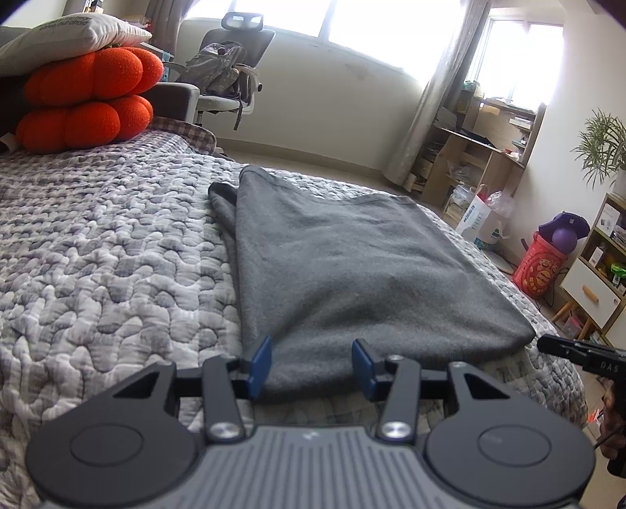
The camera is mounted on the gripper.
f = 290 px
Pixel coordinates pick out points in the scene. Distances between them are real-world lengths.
distance between point (x=454, y=330) and point (x=93, y=360) - 24.7 centimetres
more distant: point (x=121, y=267) or point (x=93, y=360) - point (x=121, y=267)
Euclidean distance point (x=395, y=106) to point (x=244, y=324) - 270.5 centimetres
point (x=395, y=106) range from camera - 223.6 centimetres
point (x=226, y=199) distance from lens - 30.3 centimetres
Euclidean distance point (x=226, y=199) to point (x=121, y=267) - 15.4 centimetres
